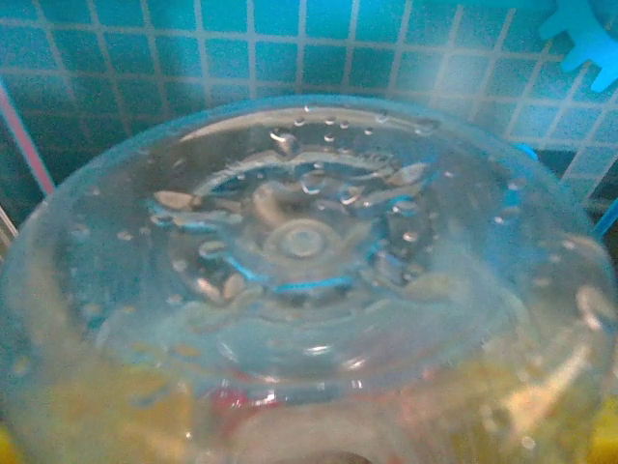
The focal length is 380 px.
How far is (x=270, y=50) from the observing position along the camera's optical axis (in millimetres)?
286

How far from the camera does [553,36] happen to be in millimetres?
278

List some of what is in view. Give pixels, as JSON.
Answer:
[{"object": "clear plastic bottle", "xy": [299, 290]}]

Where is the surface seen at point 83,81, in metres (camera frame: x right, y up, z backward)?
(-0.182, 0.121, -0.301)

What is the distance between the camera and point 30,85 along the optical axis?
30.2 cm

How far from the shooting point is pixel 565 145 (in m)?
0.34

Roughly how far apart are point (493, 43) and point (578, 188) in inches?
7.41

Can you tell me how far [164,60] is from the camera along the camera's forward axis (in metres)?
0.29

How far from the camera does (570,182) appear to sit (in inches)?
14.50

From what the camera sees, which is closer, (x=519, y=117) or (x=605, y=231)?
(x=519, y=117)

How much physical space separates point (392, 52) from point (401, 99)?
3.9 cm

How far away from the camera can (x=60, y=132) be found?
33.2cm

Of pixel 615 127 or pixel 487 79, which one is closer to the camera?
pixel 487 79

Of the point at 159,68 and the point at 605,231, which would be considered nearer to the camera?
the point at 159,68

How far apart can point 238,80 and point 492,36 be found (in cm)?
19.7

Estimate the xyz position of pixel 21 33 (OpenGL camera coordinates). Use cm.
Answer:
(-21.2, 14.6, -27.5)

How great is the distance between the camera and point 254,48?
28.5cm

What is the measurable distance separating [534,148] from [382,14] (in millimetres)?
188
